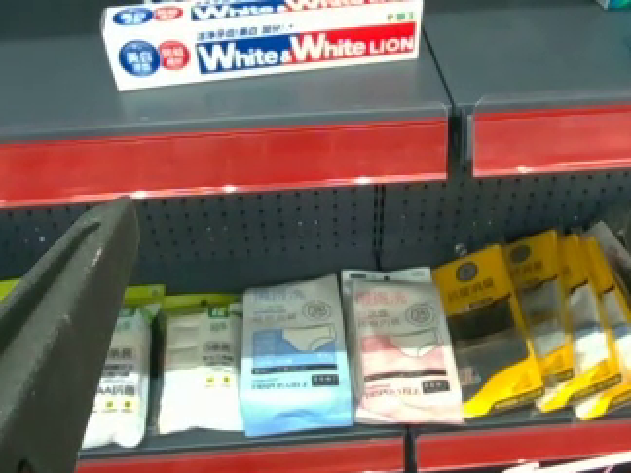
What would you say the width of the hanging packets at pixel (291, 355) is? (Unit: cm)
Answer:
11.6
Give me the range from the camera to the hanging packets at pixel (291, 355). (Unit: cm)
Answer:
72.2
